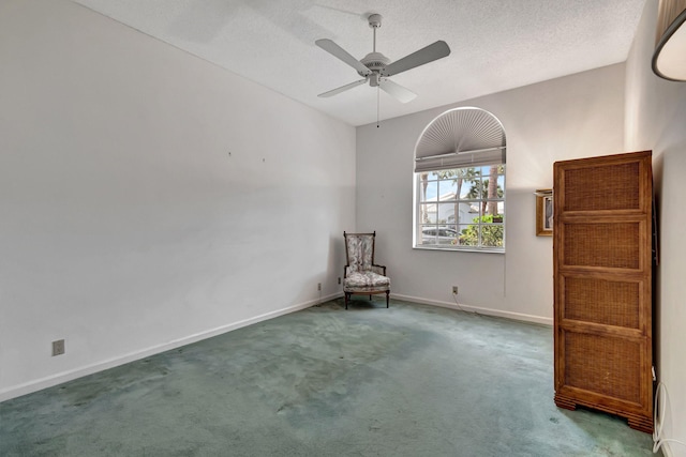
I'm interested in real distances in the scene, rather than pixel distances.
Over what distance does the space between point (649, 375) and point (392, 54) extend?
11.2 ft

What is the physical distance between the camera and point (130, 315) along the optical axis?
3039 millimetres

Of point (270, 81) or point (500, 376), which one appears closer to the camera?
point (500, 376)

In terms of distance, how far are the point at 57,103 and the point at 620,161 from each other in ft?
13.8

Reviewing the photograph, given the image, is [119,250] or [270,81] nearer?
[119,250]

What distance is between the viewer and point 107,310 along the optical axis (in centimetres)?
289

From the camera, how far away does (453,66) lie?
3715 millimetres

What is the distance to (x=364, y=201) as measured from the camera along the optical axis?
231 inches

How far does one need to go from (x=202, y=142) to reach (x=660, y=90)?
155 inches

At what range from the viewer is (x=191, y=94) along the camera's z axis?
354 centimetres

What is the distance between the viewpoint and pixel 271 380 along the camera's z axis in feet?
8.79

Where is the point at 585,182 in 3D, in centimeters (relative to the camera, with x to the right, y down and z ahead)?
(168, -32, 223)

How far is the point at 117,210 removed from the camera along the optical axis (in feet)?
9.74

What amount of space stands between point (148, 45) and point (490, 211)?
15.2 feet

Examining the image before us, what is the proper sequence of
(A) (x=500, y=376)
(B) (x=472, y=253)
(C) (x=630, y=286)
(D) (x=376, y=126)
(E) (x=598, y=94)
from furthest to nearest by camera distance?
1. (D) (x=376, y=126)
2. (B) (x=472, y=253)
3. (E) (x=598, y=94)
4. (A) (x=500, y=376)
5. (C) (x=630, y=286)

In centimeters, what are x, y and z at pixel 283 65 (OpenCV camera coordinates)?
(-68, -188, 371)

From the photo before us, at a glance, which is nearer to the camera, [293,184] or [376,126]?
[293,184]

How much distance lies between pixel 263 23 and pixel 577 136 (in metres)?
3.78

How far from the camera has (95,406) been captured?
230 centimetres

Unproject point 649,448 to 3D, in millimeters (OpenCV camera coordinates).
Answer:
(1760, 1270, 1856)

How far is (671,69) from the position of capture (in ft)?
2.32

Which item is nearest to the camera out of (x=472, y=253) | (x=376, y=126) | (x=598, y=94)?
(x=598, y=94)

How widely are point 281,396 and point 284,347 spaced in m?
0.97
